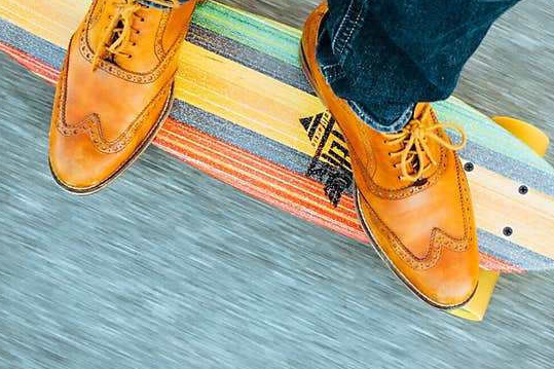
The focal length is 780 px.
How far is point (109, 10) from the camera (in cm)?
67.1
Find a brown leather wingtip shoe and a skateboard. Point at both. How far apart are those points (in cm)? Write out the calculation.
Brown leather wingtip shoe: at (408, 193), depth ≈ 69.7 cm
Skateboard: at (297, 133), depth ≈ 75.7 cm
Gap across the image ≈ 11.6 cm
Depth gap = 75.7 − 69.7 = 6.0 cm
Distance = √(gap across the image² + depth gap²) = √(11.6² + 6.0²) = 13.1 cm
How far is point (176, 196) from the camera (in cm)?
77.4
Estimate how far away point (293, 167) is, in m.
0.754
